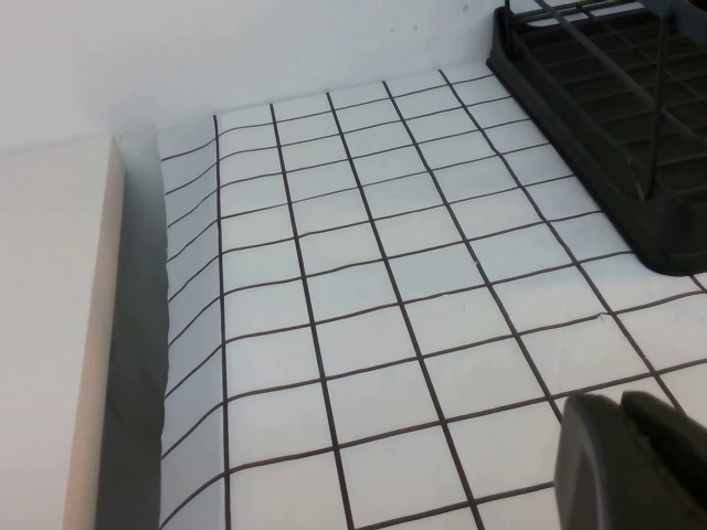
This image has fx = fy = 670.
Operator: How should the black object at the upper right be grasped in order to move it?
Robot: It should be gripped firmly by its solid base or a sturdy bar and kept level while it is lifted.
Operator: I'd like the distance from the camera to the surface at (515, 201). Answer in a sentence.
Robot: Its depth is about 0.472 m.
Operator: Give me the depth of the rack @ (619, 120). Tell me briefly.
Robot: 0.502 m.
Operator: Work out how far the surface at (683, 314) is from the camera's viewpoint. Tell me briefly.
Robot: 0.376 m or so.
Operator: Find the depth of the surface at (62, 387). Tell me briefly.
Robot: Roughly 0.392 m from the viewpoint.
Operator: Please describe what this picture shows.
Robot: The picture shows a white surface with a black grid pattern, a black wire rack with a solid base at the upper right, a plain pale block-like object along the left, and part of a dark gripper at the lower right.
